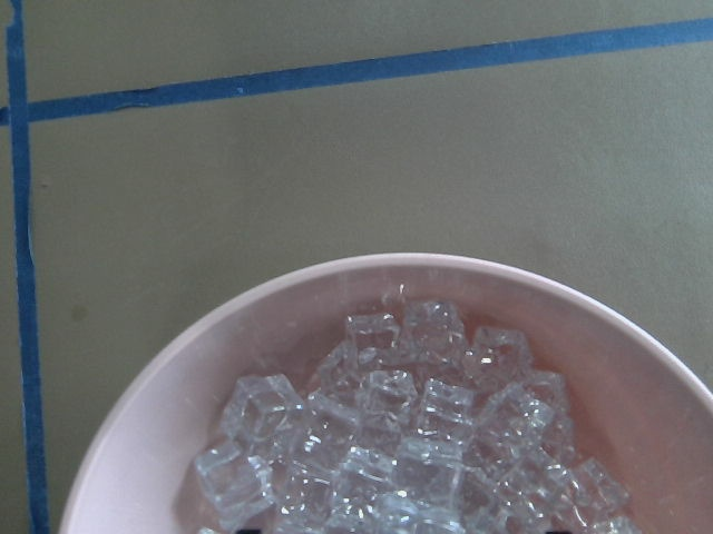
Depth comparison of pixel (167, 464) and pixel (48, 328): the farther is pixel (48, 328).
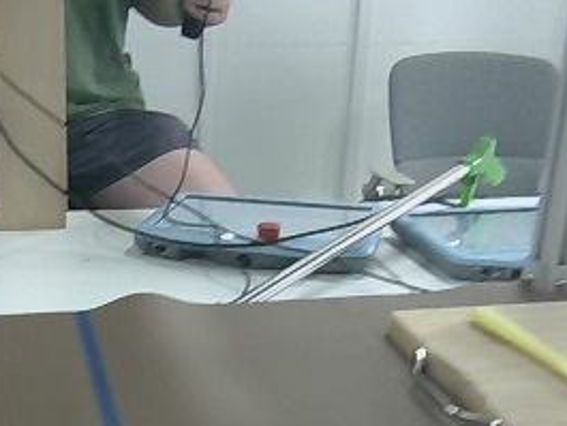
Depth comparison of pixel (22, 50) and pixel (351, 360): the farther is pixel (22, 50).
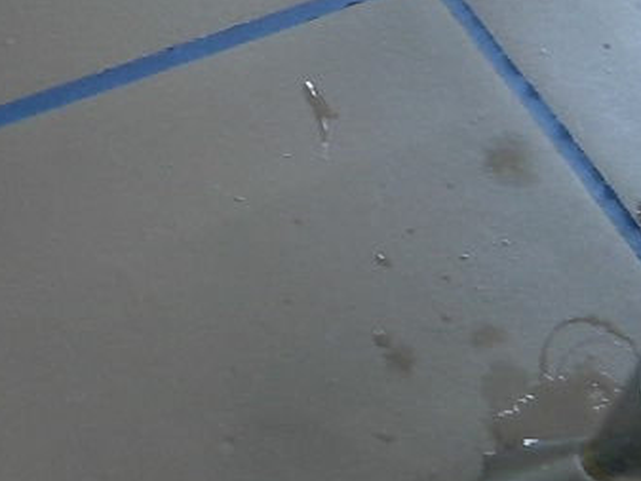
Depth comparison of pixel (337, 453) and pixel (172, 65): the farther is pixel (172, 65).
